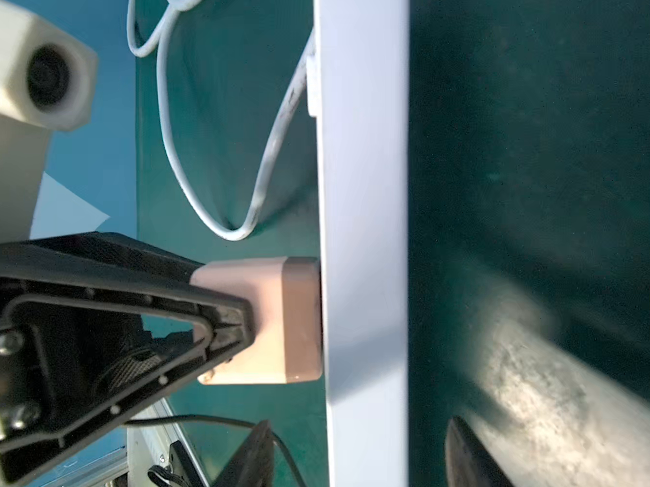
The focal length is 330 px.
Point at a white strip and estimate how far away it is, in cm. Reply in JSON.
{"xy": [360, 13], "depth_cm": 8.3}
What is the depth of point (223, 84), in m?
0.226
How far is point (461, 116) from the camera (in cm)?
12.0
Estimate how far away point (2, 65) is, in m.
0.095
